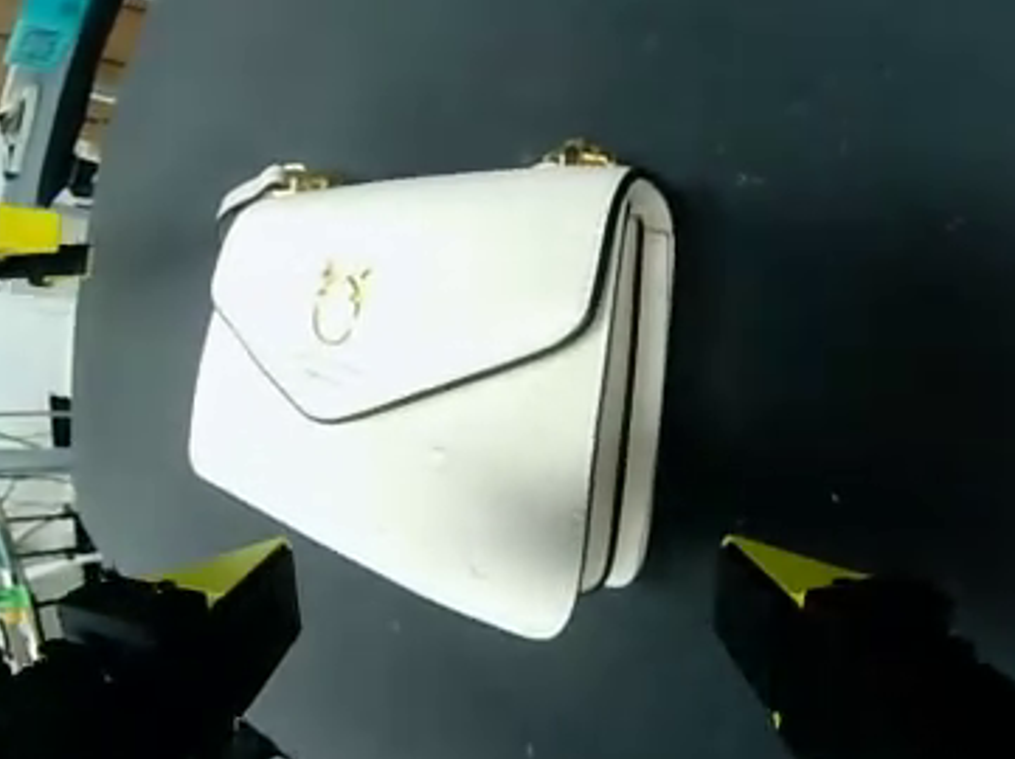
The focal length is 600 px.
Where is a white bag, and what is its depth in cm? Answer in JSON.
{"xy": [431, 372], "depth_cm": 16.7}
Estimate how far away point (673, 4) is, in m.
0.198
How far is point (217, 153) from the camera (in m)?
0.397
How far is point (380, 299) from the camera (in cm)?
18.5
